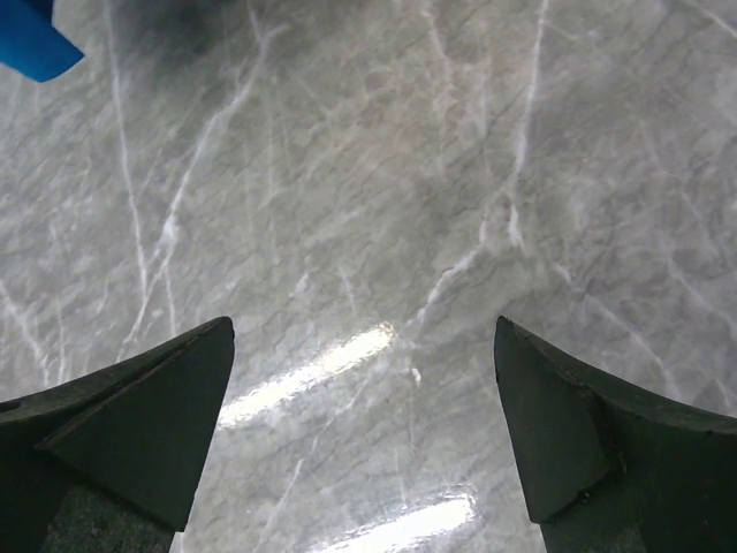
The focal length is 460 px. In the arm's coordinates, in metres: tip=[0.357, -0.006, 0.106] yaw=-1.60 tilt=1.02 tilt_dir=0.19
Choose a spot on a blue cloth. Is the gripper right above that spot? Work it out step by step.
Blue cloth: pixel (35, 48)
Where the gripper would land: (428, 327)
Offset right in the picture: about -0.162 m
Offset up in the picture: about 0.128 m
Picture right, in the arm's axes = (cos(yaw), sin(yaw)) = (cos(-1.60), sin(-1.60)) = (-0.029, -1.000)
Picture up, in the arm's axes = (-sin(yaw), cos(yaw)) = (1.000, -0.029)
Move = offset right * picture right + offset up * picture up = -0.162 * (-0.029, -1.000) + 0.128 * (1.000, -0.029) = (0.133, 0.158) m
Target = tip + move = (0.357, -0.006) + (0.133, 0.158) = (0.490, 0.152) m
Distance to move = sqrt(0.133^2 + 0.158^2) = 0.207 m
Lined up (within 0.02 m)? 0.207 >= 0.02, so no
